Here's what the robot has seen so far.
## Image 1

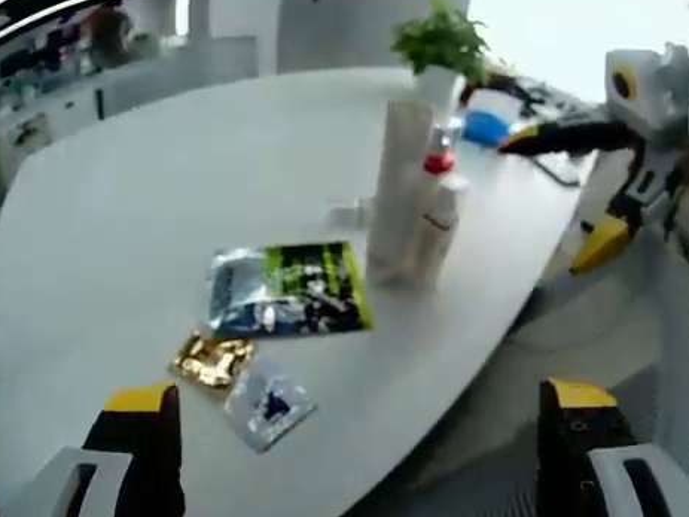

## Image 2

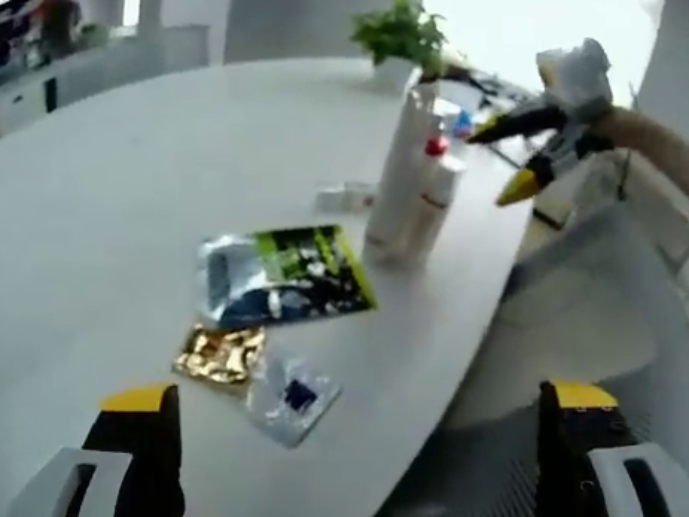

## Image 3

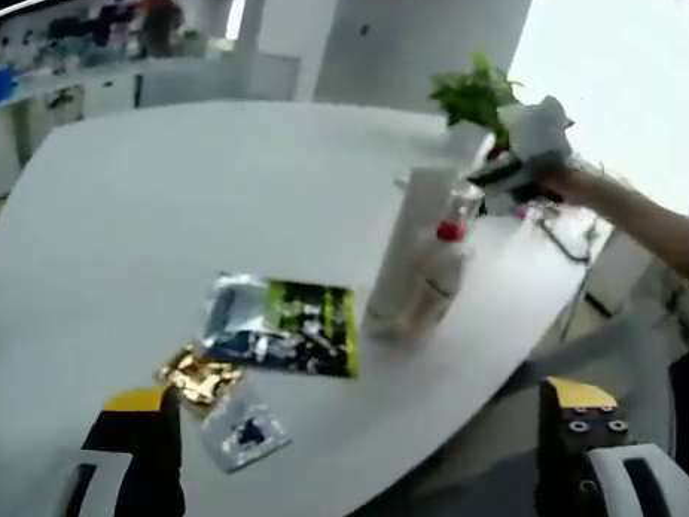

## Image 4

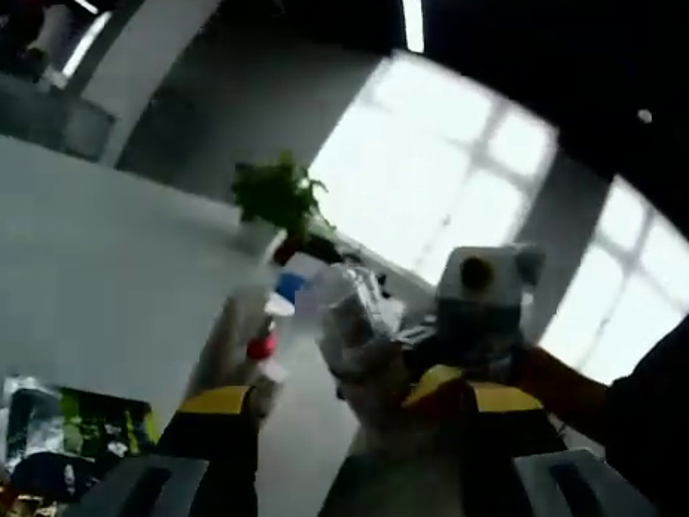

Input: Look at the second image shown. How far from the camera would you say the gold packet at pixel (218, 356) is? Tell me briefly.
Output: It's 8.9 inches away.
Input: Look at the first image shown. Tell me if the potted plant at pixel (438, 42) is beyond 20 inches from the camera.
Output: yep
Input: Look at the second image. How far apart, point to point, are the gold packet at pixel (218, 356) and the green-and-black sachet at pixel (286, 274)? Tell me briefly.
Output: About 4.1 inches apart.
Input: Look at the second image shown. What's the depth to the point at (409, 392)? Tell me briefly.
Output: I'd estimate 9.2 inches.
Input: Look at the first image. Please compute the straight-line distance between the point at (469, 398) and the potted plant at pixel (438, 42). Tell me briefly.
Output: About 40.1 inches apart.
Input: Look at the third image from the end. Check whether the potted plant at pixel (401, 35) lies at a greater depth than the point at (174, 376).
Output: yep
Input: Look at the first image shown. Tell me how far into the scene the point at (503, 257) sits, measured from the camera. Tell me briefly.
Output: Around 14.8 inches.
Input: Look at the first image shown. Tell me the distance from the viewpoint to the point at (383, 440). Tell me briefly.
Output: It's about 8.3 inches away.
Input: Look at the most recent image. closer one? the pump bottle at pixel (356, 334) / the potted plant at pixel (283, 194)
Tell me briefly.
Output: Looks like the pump bottle.
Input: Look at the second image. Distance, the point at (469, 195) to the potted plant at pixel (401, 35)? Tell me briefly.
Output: I'd say 28.2 inches.
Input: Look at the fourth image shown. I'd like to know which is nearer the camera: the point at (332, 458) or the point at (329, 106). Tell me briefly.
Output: It's the point at (332, 458).
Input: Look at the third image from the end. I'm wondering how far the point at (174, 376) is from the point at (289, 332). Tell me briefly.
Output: Just about 4.0 inches.
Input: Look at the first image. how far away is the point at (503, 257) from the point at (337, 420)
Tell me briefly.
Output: Roughly 11.5 inches in a straight line.
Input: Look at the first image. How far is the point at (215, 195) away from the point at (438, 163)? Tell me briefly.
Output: Looks like 12.5 inches.
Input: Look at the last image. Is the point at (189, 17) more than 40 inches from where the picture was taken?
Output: yep
